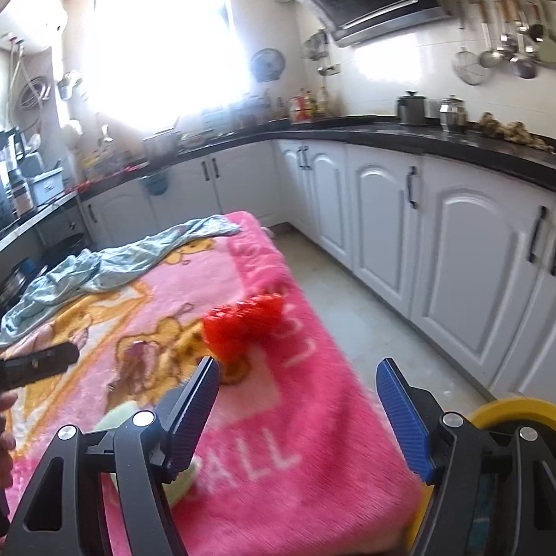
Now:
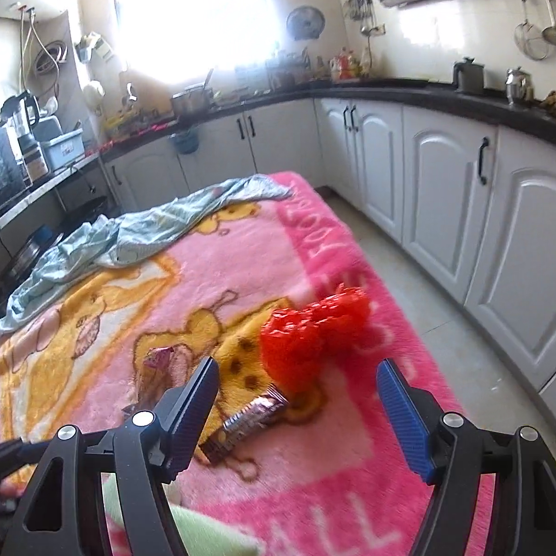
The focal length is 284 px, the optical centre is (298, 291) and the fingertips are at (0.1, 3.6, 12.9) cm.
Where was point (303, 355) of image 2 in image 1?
[231, 336]
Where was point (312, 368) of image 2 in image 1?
[239, 346]
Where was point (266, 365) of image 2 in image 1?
[207, 343]
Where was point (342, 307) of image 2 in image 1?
[260, 303]
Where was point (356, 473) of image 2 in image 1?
[268, 413]
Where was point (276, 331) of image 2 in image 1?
[212, 319]
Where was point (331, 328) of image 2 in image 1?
[252, 317]
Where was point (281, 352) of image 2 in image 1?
[216, 334]
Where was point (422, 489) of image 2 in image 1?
[315, 423]
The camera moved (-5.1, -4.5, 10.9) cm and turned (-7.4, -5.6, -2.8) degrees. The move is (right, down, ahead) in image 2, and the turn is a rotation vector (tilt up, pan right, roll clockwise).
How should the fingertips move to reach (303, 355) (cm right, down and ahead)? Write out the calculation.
Match in image 1: (231, 336)
Lens distortion: small
Corrected for the turn = (231, 336) rotated by (7.4, 5.6, 2.8) degrees = (259, 296)
Parallax in y = 296 − 355 = -59 px
Pixels from centre = 296 − 291 = 5 px
Depth = (focal length × move down − pixels from centre × move ahead) ÷ parallax = (284 × (-4.5) − 5 × 10.9) ÷ (-59) = (-1278 − 54.5) ÷ (-59) = -1332.5 ÷ (-59) = 22.6 cm
Right of the camera = (x − centre x) × depth ÷ focal length = (303 − 298) × 22.6 ÷ 284 = 0.4 cm
Down from the camera = (y − centre y) × depth ÷ focal length = (355 − 291) × 22.6 ÷ 284 = 5.1 cm
Offset = (right, down, depth) − fingertips = (0.4, 5.1, 22.6) − (0.1, 3.6, 12.9) = (0.3, 1.5, 9.7) cm
Between the fingers? no
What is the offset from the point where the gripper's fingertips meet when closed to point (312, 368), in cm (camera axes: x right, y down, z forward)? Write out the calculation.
Match in image 1: (239, 346)
Lens distortion: small
Corrected for the turn = (239, 346) rotated by (7.4, 5.6, 2.8) degrees = (267, 306)
Parallax in y = 306 − 368 = -62 px
Pixels from centre = 306 − 291 = 15 px
Depth = (focal length × move down − pixels from centre × move ahead) ÷ parallax = (284 × (-4.5) − 15 × 10.9) ÷ (-62) = (-1278 − 163.5) ÷ (-62) = -1441.5 ÷ (-62) = 23.2 cm
Right of the camera = (x − centre x) × depth ÷ focal length = (312 − 298) × 23.2 ÷ 284 = 1.1 cm
Down from the camera = (y − centre y) × depth ÷ focal length = (368 − 291) × 23.2 ÷ 284 = 6.3 cm
Offset = (right, down, depth) − fingertips = (1.1, 6.3, 23.2) − (0.1, 3.6, 12.9) = (1.0, 2.7, 10.3) cm
Between the fingers? no
